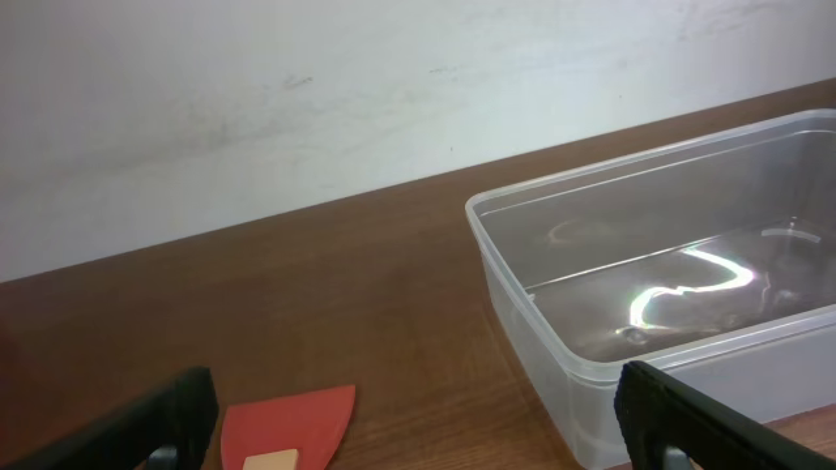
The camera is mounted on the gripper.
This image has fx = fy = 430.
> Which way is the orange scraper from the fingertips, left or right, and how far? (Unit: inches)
3.6 left
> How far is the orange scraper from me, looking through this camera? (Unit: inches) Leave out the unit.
11.2
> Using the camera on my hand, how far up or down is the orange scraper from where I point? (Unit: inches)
6.8 down
